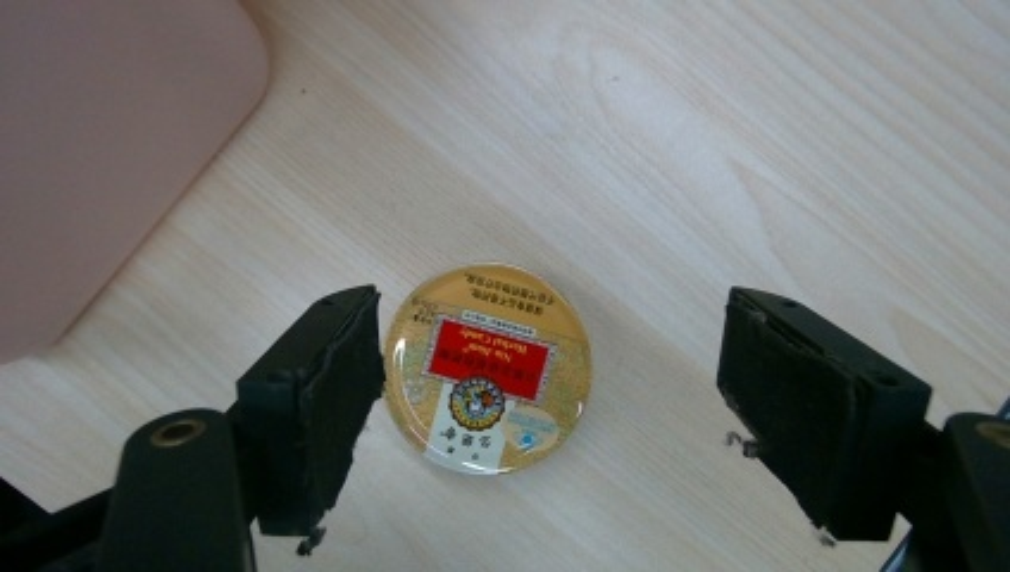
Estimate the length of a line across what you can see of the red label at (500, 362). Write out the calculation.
True size ≈ 3.5 cm
Edge pixels: (437, 345), (543, 374)
Size in the image = √((543 - 437)² + (374 - 345)²) = 110 px
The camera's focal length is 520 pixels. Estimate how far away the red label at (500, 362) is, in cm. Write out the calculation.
Depth = focal length · true size / size in the image = 520 · 3.5 / 110 = 16.5 cm
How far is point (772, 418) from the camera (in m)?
0.08
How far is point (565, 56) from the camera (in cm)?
19.6
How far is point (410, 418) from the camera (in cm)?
16.6
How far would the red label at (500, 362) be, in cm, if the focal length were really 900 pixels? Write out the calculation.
Depth = focal length · true size / size in the image = 900 · 3.5 / 110 = 28.6 cm
